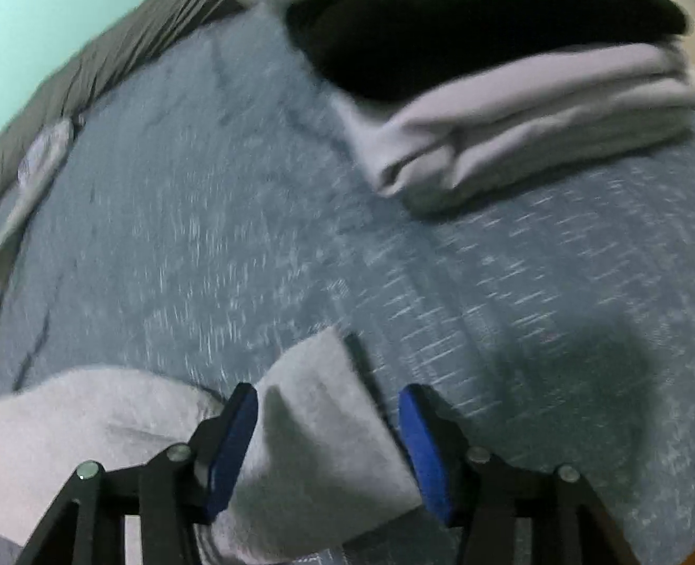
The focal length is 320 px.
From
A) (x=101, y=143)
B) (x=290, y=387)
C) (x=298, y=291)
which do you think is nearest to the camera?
(x=290, y=387)

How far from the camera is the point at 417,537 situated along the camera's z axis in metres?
0.097

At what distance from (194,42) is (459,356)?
0.816 m

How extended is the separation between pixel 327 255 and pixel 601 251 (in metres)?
0.149

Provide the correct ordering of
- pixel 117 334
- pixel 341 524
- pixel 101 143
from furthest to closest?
pixel 101 143 → pixel 117 334 → pixel 341 524

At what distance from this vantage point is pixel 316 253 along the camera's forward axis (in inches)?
6.67

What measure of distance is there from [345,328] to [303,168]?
0.386 feet

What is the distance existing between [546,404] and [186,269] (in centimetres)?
21.3

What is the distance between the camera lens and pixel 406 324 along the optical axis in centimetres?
14.0

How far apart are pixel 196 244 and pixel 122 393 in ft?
0.360

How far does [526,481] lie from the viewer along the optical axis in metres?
0.061

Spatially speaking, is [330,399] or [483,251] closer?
[330,399]

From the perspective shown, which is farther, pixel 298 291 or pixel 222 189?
pixel 222 189

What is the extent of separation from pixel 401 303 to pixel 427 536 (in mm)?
104

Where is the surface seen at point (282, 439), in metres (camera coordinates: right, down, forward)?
(-0.026, 0.064, 0.119)

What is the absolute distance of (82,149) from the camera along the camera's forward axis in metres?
0.417

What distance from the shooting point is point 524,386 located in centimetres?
11.5

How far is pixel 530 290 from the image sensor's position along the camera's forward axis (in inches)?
5.21

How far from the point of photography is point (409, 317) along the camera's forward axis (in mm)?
141

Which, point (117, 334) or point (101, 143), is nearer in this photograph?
point (117, 334)

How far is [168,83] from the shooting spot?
0.417m

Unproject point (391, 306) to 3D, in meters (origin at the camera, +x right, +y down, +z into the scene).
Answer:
(0.020, 0.011, 0.145)

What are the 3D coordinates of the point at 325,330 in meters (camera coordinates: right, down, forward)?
(-0.009, 0.020, 0.137)
